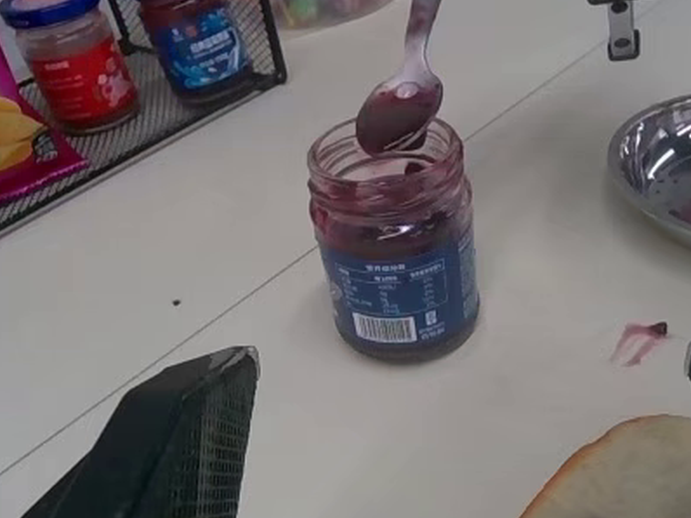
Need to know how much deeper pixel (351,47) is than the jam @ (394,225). About 0.309 m
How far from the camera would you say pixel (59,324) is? About 0.322 m
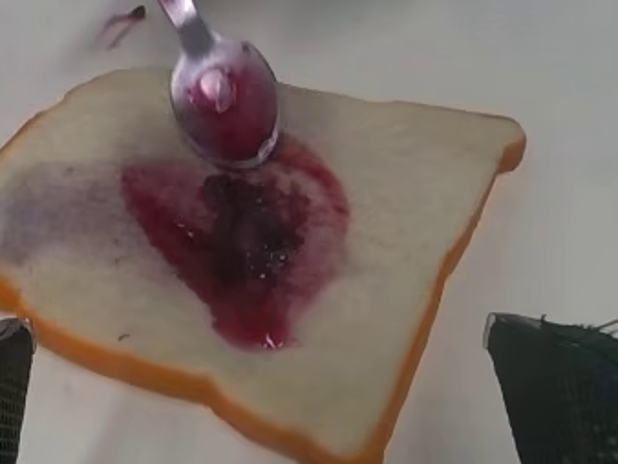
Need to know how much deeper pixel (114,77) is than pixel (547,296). About 0.053 m
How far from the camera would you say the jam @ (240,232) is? About 0.178 m
